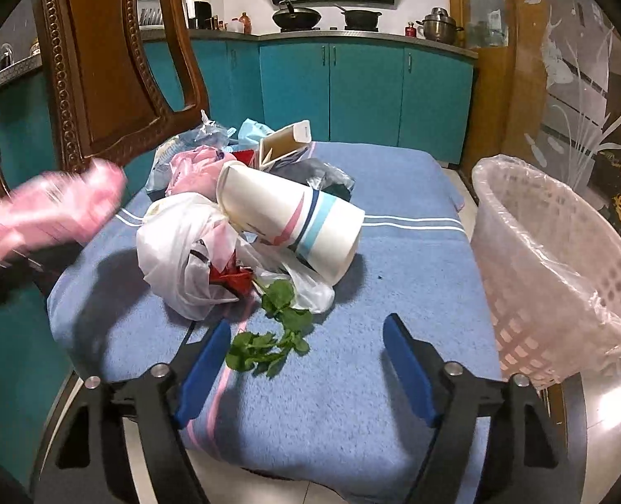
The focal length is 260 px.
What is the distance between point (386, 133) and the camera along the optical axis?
1.369 meters

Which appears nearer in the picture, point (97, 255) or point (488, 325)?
point (488, 325)

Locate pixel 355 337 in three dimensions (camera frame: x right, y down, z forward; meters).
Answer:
(0.026, 0.050, 0.143)

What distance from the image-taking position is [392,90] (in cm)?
118.2

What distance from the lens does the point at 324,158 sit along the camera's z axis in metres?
0.352

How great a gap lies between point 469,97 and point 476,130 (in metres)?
0.213

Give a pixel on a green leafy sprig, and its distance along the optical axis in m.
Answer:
[297, 320], 0.147 m

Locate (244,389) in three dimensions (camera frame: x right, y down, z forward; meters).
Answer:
(-0.035, 0.074, 0.120)

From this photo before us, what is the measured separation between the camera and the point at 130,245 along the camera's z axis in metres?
0.222

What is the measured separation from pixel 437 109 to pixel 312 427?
5.207 ft

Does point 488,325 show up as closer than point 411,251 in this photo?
Yes

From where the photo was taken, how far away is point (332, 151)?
376 mm

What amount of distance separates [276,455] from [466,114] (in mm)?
1668

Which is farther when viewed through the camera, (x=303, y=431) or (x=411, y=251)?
(x=411, y=251)

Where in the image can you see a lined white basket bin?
(556,265)

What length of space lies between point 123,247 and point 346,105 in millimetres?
1442

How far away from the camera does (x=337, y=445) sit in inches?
3.77

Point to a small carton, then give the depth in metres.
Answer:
(284,143), 0.174 metres

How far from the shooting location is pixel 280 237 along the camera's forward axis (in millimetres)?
144

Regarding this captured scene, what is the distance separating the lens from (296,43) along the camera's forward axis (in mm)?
1098
